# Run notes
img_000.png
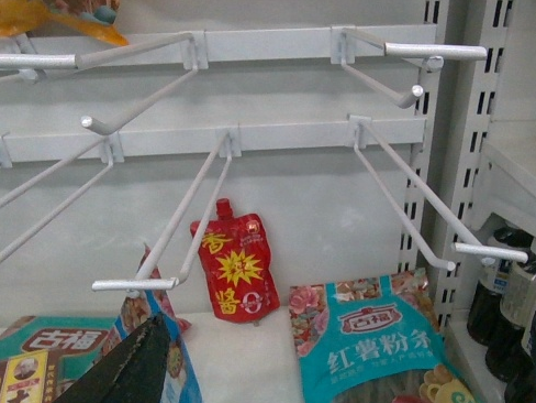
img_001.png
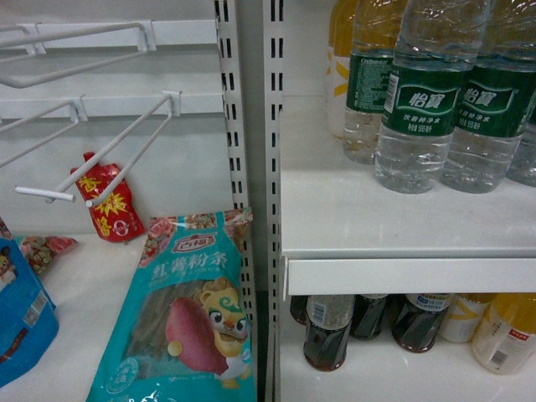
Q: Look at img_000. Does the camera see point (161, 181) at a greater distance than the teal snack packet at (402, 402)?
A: Yes
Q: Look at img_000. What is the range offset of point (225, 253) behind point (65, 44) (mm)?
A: Approx. 135 mm
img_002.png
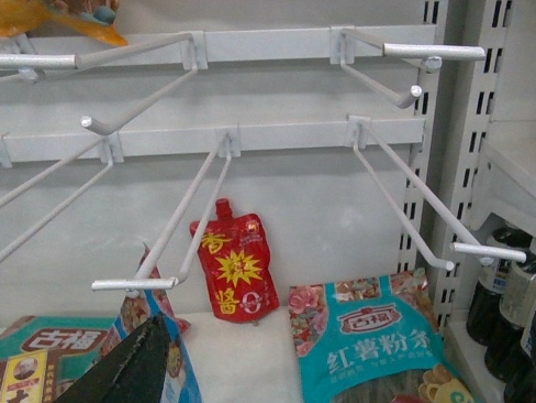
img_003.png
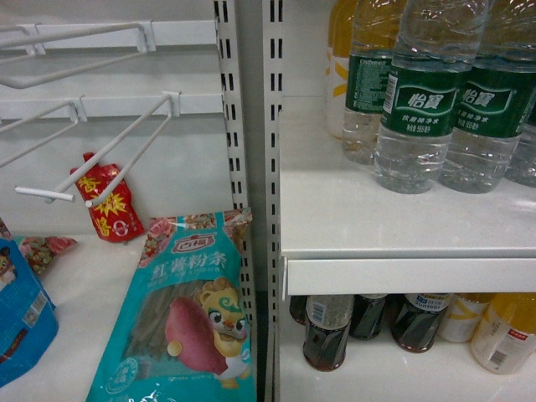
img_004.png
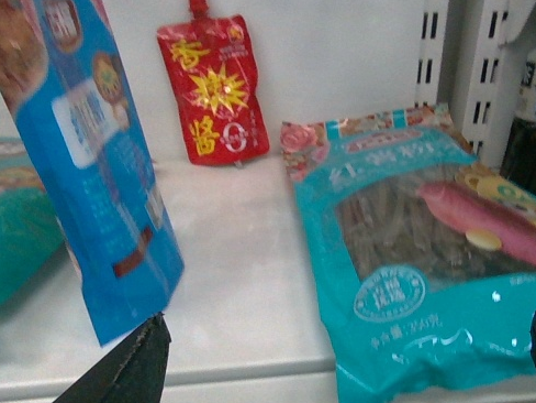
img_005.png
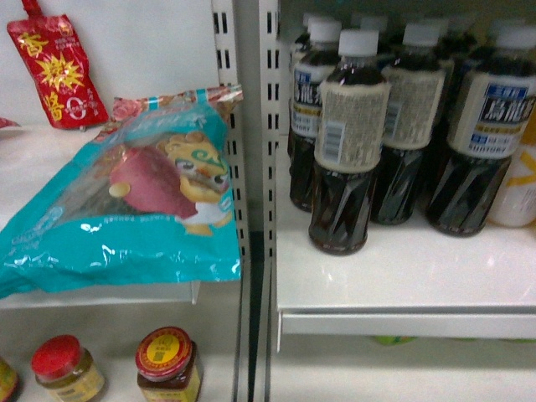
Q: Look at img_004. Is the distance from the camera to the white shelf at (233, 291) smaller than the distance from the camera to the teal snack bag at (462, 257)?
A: No
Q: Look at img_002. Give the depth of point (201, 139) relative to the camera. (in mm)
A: Approx. 498 mm
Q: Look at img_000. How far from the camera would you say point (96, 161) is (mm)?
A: Approx. 530 mm
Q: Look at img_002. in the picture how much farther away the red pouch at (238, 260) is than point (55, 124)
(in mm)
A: Approx. 81 mm
